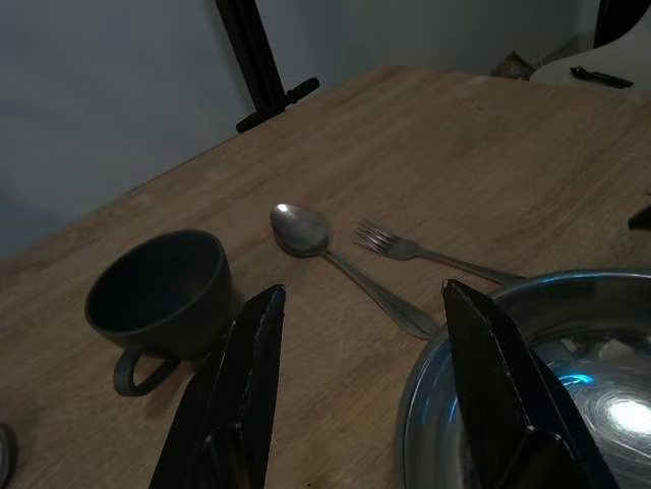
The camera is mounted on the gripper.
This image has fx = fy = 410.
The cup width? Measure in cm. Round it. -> 8 cm, roughly.
